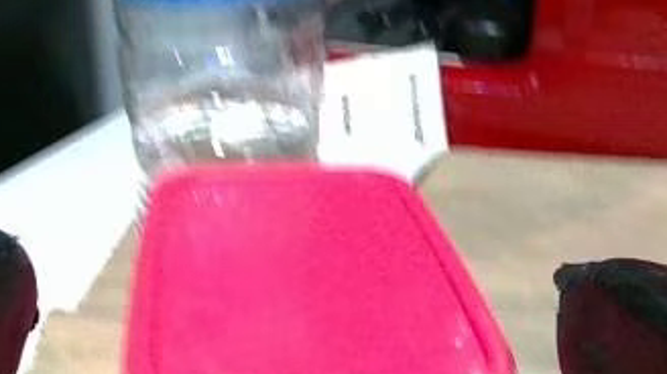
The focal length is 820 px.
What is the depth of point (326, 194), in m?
0.175
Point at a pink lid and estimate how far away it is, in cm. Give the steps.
Location: (312, 320)
Edges: (131, 316), (486, 307)
Size in pixels = √((486 - 131)² + (316 - 307)²) = 355 px
Real size ≈ 5.8 cm
Depth = focal length · real size / size in pixels = 820 · 5.8 / 355 = 13.4 cm
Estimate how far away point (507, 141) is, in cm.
35.8
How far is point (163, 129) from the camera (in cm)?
23.7
